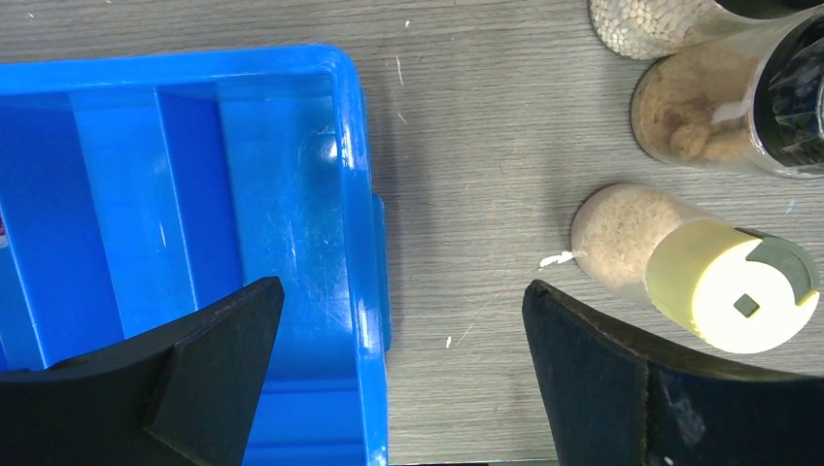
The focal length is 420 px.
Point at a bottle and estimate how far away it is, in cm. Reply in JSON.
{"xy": [725, 277], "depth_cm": 15.3}
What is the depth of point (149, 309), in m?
0.267
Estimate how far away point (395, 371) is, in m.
0.283
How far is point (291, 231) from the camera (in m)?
0.256
